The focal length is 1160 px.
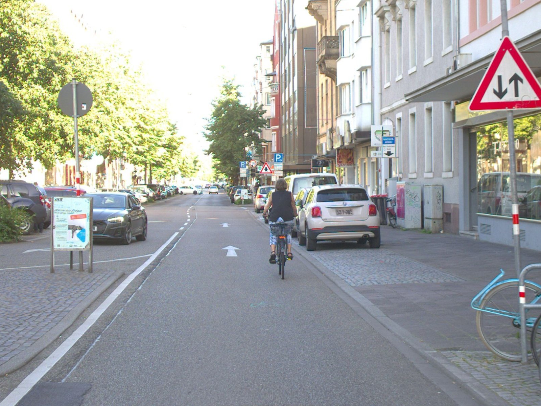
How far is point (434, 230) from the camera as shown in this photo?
34.6 metres

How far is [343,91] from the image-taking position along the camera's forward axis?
6527 cm

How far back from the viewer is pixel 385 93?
4690 centimetres

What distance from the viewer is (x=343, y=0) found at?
64.4m

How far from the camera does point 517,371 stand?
9.87 m

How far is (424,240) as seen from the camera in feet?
99.8

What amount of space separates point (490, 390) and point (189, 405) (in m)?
2.44

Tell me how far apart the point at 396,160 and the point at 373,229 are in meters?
18.8

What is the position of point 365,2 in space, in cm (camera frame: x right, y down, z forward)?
(443, -924, 5389)

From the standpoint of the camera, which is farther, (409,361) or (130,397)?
(409,361)

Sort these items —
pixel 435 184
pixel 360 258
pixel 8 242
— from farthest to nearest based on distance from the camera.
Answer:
pixel 435 184
pixel 8 242
pixel 360 258

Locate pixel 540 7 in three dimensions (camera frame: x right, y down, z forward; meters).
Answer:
(5.61, -4.02, 24.06)

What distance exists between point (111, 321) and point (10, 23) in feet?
91.8

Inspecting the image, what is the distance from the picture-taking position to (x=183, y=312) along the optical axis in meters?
14.3

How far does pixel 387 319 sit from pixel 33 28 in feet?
88.9

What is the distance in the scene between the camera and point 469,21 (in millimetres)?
31101

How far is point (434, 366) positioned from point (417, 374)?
1.96 feet

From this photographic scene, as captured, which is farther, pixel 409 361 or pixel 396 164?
pixel 396 164

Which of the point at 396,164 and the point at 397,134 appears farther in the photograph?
the point at 396,164

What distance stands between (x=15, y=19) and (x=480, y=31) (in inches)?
658

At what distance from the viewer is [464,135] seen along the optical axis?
106ft

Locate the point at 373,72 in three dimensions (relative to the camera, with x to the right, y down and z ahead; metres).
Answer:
(4.42, -5.56, 49.78)

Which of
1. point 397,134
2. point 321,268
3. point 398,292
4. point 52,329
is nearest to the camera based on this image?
point 52,329
